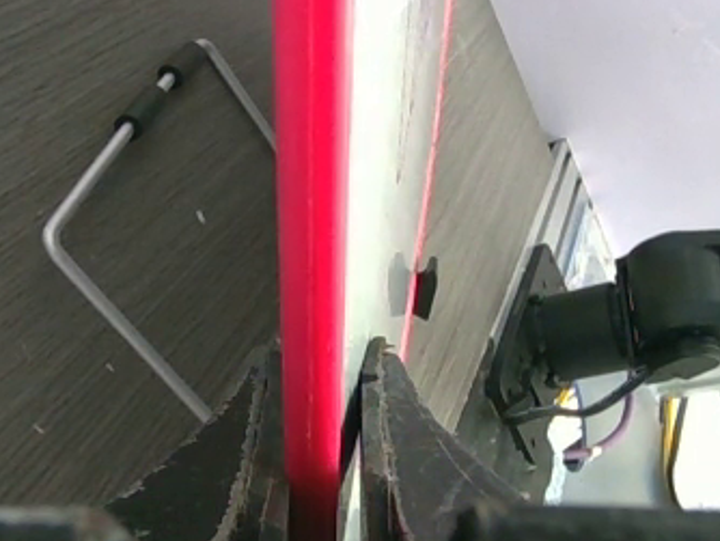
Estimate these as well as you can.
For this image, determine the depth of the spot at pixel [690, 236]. 0.540 m
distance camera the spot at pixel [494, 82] 0.709 m
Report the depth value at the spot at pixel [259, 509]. 0.079 m
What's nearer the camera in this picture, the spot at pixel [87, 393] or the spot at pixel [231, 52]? The spot at pixel [87, 393]
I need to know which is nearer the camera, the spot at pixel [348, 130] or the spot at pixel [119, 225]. The spot at pixel [348, 130]
